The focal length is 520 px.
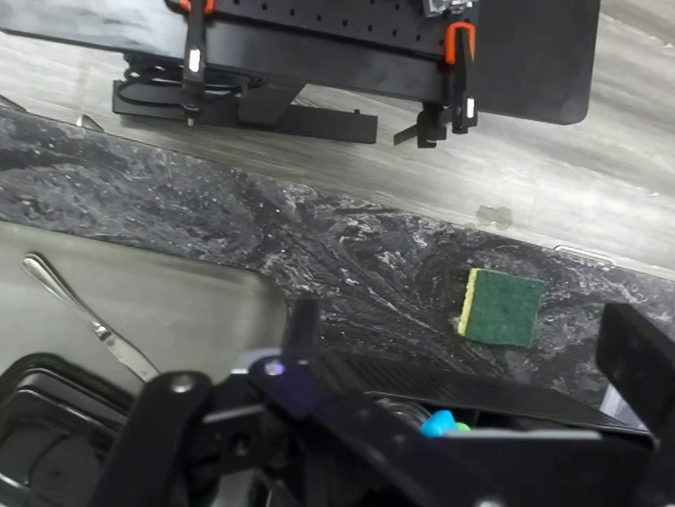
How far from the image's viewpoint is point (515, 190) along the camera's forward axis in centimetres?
145.2

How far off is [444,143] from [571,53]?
82.8cm

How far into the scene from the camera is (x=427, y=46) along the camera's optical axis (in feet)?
1.670

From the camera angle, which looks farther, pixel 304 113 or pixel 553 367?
pixel 304 113

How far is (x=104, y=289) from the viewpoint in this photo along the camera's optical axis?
1.840 feet

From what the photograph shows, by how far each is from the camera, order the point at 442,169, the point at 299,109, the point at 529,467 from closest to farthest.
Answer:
1. the point at 529,467
2. the point at 299,109
3. the point at 442,169

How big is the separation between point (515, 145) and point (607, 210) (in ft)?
1.254

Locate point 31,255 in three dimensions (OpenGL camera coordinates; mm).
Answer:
(-308, -3, -541)

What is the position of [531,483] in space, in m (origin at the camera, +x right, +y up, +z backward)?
(0.032, -0.037, -0.082)

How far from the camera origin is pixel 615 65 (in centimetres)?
150.3

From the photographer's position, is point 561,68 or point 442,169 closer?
point 561,68

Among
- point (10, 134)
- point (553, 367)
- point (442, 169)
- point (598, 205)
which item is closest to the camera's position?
point (10, 134)

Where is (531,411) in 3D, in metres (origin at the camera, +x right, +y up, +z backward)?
(0.139, -0.113, -0.361)

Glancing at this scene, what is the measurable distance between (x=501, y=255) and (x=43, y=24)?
449mm

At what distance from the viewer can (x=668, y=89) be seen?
1559mm

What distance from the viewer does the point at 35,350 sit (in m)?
0.552

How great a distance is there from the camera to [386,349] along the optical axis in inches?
19.65

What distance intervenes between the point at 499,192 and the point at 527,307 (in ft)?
3.231

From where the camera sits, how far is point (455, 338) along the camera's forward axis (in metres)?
0.516

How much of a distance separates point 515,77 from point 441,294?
0.246 m

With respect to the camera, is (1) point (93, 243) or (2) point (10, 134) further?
(1) point (93, 243)

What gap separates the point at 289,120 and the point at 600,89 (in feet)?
3.198

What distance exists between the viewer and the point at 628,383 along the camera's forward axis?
0.459 feet
